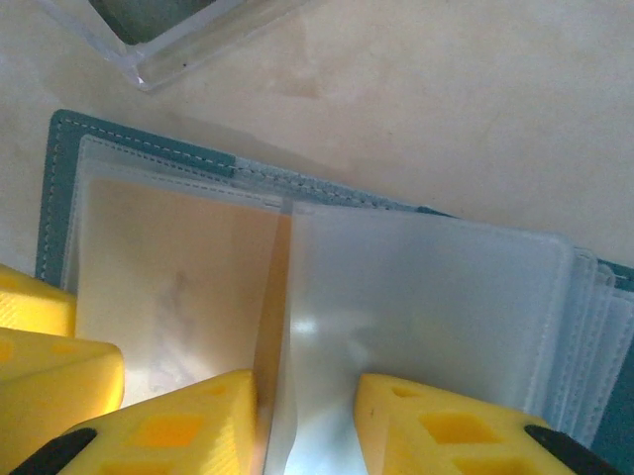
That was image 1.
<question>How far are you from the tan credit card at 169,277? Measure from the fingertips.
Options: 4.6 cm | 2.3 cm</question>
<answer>4.6 cm</answer>
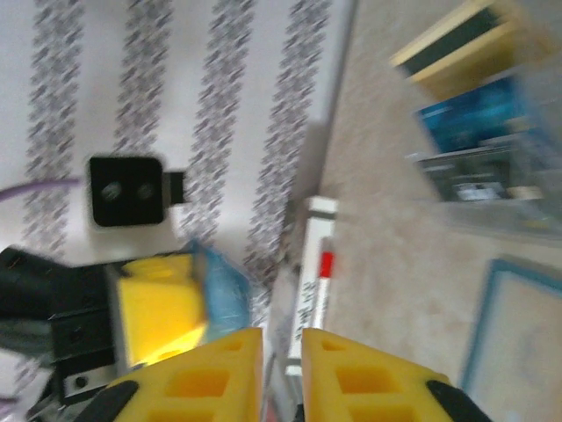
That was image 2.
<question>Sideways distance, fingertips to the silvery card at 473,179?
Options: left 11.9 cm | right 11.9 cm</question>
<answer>right 11.9 cm</answer>
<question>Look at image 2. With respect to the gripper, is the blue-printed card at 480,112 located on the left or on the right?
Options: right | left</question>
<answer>right</answer>
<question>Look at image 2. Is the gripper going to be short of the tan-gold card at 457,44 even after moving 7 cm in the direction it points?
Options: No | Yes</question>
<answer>Yes</answer>
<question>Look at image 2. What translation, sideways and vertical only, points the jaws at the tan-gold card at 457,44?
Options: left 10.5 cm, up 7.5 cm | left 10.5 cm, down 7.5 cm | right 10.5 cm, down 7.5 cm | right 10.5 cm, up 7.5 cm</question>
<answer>right 10.5 cm, up 7.5 cm</answer>
